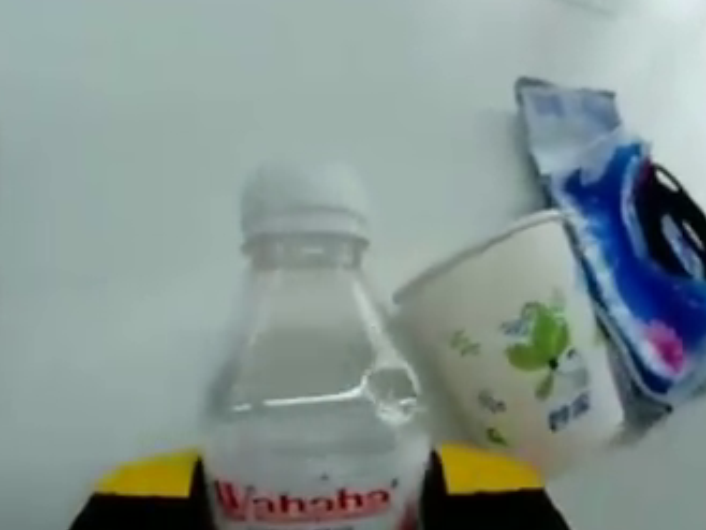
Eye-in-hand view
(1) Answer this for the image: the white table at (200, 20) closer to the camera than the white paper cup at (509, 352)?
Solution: Nope.
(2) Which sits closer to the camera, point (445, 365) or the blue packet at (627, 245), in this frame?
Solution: point (445, 365)
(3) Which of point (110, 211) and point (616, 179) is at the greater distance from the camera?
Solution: point (616, 179)
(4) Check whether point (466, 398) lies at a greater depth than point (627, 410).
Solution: Nope.
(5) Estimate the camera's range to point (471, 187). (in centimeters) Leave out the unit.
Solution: 23.6
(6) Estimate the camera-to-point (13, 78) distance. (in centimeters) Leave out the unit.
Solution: 20.8
